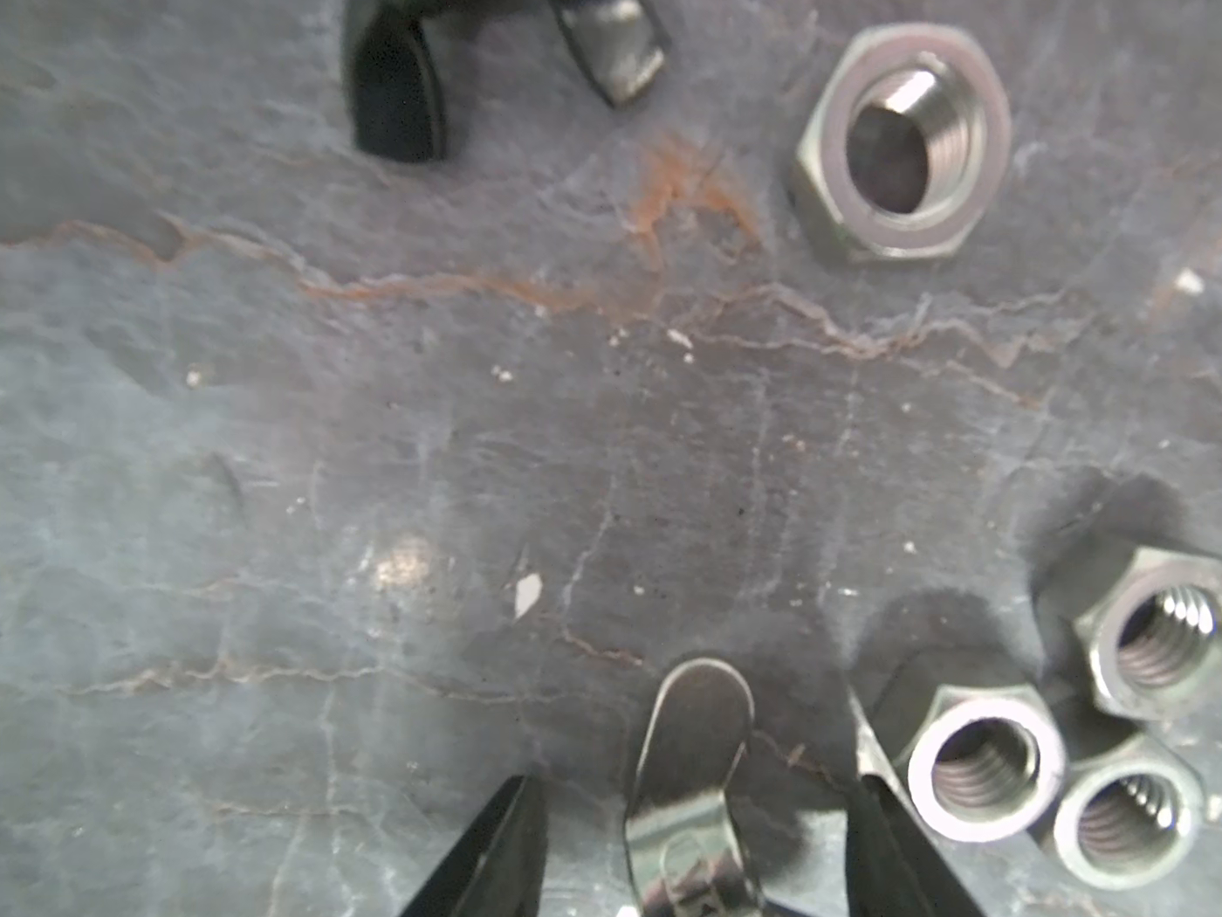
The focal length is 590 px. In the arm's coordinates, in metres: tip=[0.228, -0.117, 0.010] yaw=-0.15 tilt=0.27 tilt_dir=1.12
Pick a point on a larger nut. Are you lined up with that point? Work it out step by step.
Larger nut: at (900, 143)
Going straight down, the gripper lands at: (685, 812)
Error right in the picture ≈ 0.029 m
Error up in the picture ≈ 0.093 m
Picture right, in the arm's axes = (cos(yaw), sin(yaw)) = (cos(-0.15), sin(-0.15)) = (0.989, -0.149)
Picture up, in the arm's axes = (-sin(yaw), cos(yaw)) = (0.149, 0.989)
Move = error right × picture right + error up × picture up = 0.029 × (0.989, -0.149) + 0.093 × (0.149, 0.989) = (0.043, 0.088) m
Goal = tip + move = (0.228, -0.117) + (0.043, 0.088) = (0.271, -0.029) m
Distance to move = √(0.043² + 0.088²) = 0.098 m
Lined up (within 0.02 m)? 0.098 ≥ 0.02, so no
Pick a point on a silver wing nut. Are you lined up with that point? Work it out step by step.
Silver wing nut: at (700, 833)
Going straight down, the gripper lands at: (685, 812)
Error right in the picture ≈ 0.002 m
Error up in the picture ≈ -0.001 m
Picture right, in the arm's axes = (cos(yaw), sin(yaw)) = (cos(-0.15), sin(-0.15)) = (0.989, -0.149)
Picture up, in the arm's axes = (-sin(yaw), cos(yaw)) = (0.149, 0.989)
Move = error right × picture right + error up × picture up = 0.002 × (0.989, -0.149) + (-0.001) × (0.149, 0.989) = (0.002, -0.001) m
Goal = tip + move = (0.228, -0.117) + (0.002, -0.001) = (0.230, -0.118) m
Distance to move = √(0.002² + (-0.001)²) = 0.002 m
Lined up (within 0.02 m)? 0.002 < 0.02, so yes
